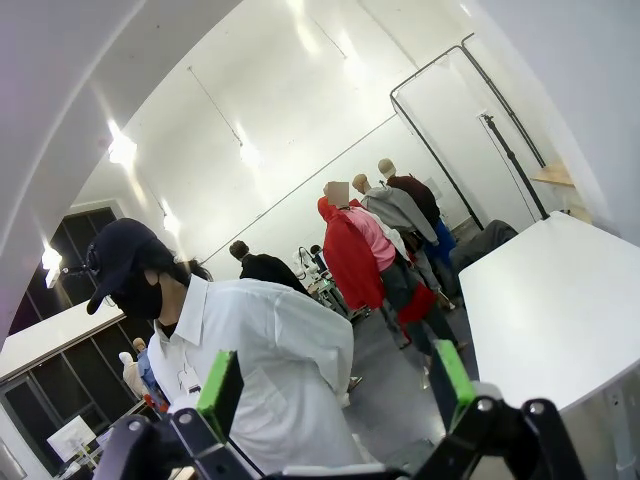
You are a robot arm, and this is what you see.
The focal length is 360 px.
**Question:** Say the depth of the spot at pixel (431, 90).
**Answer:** 335.5 cm

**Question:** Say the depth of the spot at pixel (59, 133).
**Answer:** 163.8 cm

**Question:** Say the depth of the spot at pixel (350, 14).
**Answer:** 520.7 cm

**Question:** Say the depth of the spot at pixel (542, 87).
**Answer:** 102.7 cm

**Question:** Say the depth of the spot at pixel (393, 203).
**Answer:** 323.0 cm

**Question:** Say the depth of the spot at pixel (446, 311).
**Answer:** 333.0 cm

